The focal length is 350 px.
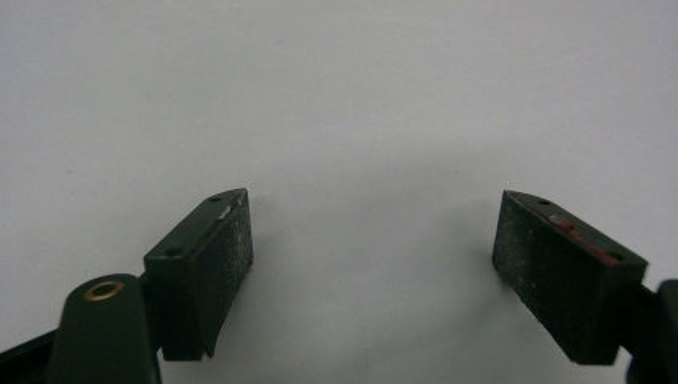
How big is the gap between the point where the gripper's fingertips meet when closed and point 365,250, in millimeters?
26

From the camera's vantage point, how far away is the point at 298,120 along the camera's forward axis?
156 millimetres

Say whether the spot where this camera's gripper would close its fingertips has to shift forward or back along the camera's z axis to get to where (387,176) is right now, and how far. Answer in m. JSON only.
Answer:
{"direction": "forward", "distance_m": 0.032}

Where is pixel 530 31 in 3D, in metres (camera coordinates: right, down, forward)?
(0.096, -0.081, 0.174)

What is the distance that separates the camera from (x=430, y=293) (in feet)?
0.422

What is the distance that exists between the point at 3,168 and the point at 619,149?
0.260m

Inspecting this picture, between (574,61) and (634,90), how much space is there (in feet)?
0.096

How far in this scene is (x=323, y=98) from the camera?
0.160 metres

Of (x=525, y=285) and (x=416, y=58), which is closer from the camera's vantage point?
(x=525, y=285)

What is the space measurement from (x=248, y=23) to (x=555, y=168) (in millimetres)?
159

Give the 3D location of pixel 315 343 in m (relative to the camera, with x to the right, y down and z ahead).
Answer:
(-0.008, 0.053, 0.121)

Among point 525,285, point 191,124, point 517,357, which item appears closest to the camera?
point 525,285

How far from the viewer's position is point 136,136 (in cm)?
15.1

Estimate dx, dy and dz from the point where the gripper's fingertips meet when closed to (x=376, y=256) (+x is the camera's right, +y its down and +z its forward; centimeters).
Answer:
(0.5, 1.7, 2.0)

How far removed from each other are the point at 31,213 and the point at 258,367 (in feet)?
0.359

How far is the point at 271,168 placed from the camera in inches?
5.78

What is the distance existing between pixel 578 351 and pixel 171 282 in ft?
0.279

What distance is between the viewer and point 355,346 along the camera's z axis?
12.1cm

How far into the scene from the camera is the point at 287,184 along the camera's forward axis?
0.144 metres

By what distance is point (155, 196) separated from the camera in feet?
0.463

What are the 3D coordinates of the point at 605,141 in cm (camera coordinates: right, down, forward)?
(11.6, -2.2, 15.0)

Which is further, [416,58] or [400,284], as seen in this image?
[416,58]

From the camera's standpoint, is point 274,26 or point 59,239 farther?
point 274,26

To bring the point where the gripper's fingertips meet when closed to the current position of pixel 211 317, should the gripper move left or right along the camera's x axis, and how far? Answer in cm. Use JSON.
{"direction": "left", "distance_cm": 3.7}

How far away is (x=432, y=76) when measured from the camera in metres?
0.162

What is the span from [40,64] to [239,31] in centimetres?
9.4

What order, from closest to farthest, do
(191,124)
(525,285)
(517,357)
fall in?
1. (525,285)
2. (517,357)
3. (191,124)
